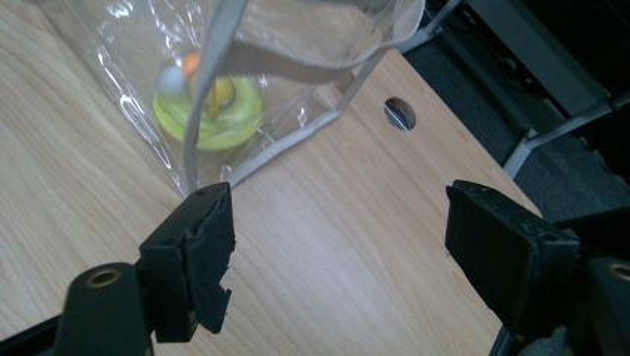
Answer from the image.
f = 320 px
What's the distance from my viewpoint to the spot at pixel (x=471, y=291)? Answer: Around 13.9 inches.
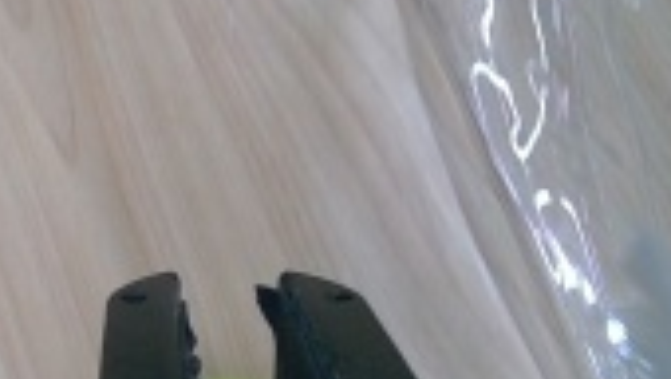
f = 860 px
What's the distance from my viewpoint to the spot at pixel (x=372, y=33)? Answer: Around 11.6 inches.
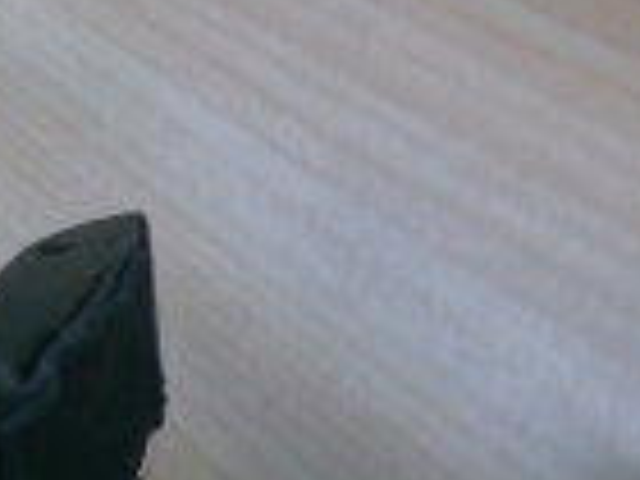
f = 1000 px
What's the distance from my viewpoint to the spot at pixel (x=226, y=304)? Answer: Around 5.1 inches.
